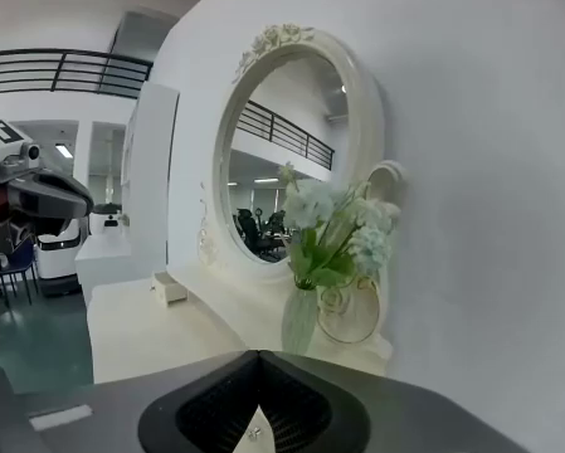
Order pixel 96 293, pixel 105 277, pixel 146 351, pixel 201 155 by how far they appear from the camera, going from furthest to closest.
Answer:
pixel 105 277
pixel 201 155
pixel 96 293
pixel 146 351

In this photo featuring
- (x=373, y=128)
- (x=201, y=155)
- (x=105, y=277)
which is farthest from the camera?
(x=105, y=277)

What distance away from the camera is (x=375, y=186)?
28.4cm

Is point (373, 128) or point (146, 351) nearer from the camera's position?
point (373, 128)

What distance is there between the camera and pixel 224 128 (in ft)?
1.970

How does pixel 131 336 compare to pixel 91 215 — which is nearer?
pixel 131 336

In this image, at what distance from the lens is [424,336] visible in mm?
246

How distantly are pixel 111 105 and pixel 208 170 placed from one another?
3.325 m

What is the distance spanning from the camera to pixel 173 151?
1.124m

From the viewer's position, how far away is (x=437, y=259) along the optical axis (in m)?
0.250

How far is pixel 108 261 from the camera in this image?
908mm

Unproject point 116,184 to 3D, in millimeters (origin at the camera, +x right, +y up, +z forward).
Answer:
(-3853, 1132, 3515)

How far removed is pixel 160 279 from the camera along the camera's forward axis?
554mm

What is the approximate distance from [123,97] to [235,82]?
11.056ft

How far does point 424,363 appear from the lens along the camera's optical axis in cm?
23.5

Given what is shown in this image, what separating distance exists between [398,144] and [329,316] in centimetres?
32.6

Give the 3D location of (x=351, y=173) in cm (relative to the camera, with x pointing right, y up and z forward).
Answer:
(11.3, 8.8, 30.3)

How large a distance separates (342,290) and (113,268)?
4.447 feet

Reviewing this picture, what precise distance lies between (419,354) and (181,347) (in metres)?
0.505

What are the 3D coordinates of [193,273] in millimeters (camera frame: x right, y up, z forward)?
(-326, -169, 630)

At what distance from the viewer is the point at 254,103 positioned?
561mm

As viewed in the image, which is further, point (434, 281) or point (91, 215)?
point (91, 215)

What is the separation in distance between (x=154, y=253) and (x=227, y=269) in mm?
905
